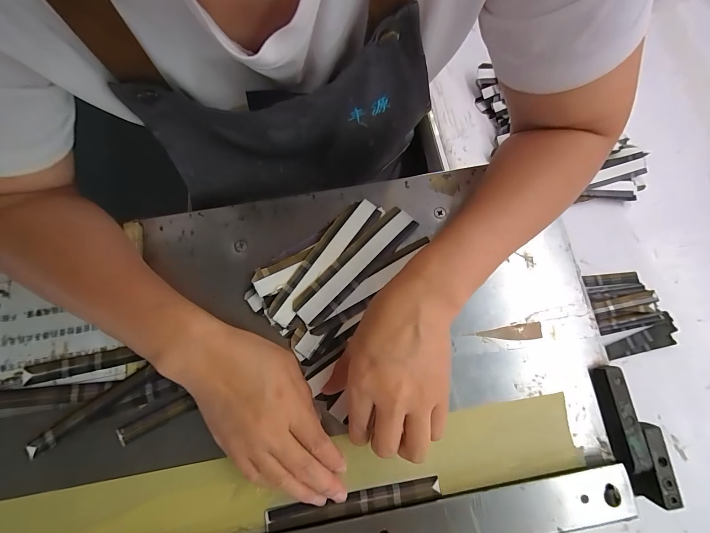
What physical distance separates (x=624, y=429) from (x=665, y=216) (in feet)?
1.165

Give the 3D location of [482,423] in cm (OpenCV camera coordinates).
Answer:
(11.2, 13.7, 27.1)

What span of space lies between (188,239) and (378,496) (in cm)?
28.6

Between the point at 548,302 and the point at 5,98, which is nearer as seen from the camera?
the point at 5,98

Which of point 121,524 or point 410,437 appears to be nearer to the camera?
point 410,437

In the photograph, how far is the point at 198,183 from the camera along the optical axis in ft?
1.045

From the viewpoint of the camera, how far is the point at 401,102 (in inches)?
10.72

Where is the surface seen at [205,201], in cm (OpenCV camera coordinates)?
(-16.7, -7.2, 34.5)

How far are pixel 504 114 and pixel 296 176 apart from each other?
0.327 meters

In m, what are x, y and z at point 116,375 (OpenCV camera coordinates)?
(-0.211, 0.096, 0.274)

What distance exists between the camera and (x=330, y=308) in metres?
0.284

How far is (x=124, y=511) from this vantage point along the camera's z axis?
0.848ft

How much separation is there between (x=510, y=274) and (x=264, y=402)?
0.804ft

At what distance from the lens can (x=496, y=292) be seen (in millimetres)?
294

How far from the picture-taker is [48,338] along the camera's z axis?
277mm

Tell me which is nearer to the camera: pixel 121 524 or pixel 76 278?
pixel 76 278

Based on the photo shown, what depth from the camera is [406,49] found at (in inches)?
8.73

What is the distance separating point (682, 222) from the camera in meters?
0.441

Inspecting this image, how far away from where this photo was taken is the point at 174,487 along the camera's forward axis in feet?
0.857

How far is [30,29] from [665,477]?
53.5cm

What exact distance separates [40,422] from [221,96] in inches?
12.30

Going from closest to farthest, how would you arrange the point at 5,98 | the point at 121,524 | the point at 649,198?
the point at 5,98, the point at 121,524, the point at 649,198

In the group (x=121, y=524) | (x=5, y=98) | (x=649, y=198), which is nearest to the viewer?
(x=5, y=98)
